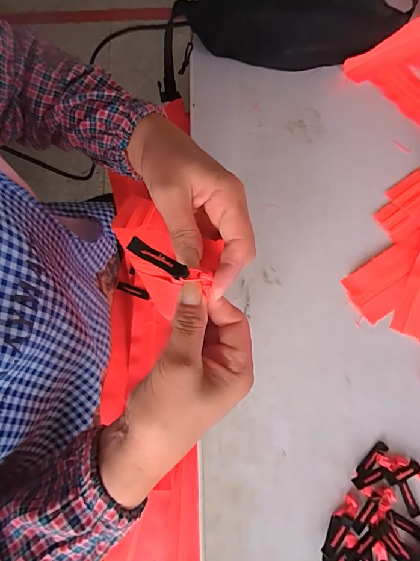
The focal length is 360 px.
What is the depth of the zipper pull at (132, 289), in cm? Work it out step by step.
Endpoints: (117, 284), (149, 296)
Physical span ≈ 4.6 cm
Apparent span = √((149 − 117)² + (296 − 284)²) = 34 px
Distance = focal length × physical span ÷ apparent span = 360 × 4.6 ÷ 34 = 48.7 cm
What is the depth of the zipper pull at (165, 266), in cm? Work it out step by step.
Endpoints: (127, 244), (210, 286)
Physical span ≈ 6.4 cm
Apparent span = √((210 − 127)² + (286 − 244)²) = 93 px
Distance = focal length × physical span ÷ apparent span = 360 × 6.4 ÷ 93 = 24.8 cm
